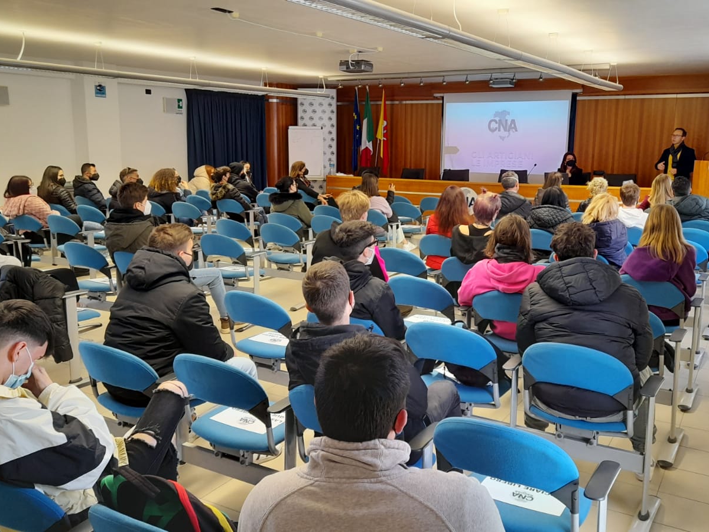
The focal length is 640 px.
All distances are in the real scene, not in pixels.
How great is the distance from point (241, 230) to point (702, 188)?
716cm

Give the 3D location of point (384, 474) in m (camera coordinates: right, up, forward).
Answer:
(0.06, -0.40, 1.24)

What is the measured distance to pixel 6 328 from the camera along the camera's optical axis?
2.02 m

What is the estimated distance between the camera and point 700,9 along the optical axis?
6.22 metres

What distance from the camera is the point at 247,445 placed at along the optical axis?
8.73 ft

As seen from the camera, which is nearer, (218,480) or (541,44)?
(218,480)

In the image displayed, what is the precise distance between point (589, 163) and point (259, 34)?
8502mm

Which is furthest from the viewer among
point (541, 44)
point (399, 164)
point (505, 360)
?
point (399, 164)

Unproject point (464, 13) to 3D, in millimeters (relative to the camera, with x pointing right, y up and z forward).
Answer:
(1156, 2643, 6700)

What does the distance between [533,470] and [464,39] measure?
4902 mm

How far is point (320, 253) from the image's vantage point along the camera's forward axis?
4.90 meters

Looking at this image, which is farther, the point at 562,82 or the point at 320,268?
the point at 562,82

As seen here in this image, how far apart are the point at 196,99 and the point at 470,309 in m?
11.9

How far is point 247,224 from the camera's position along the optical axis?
10101 mm

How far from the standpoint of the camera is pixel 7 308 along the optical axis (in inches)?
81.1

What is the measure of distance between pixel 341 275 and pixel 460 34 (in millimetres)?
4109

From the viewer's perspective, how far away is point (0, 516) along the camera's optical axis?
191 centimetres

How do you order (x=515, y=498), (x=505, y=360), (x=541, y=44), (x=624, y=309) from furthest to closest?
(x=541, y=44) > (x=505, y=360) > (x=624, y=309) > (x=515, y=498)

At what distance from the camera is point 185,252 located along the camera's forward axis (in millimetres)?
3732

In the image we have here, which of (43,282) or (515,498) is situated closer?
(515,498)

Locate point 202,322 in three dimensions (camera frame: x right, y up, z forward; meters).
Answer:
(-0.74, -0.27, 3.13)

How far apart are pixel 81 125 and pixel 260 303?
10.2m

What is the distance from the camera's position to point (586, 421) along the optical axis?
2860 millimetres
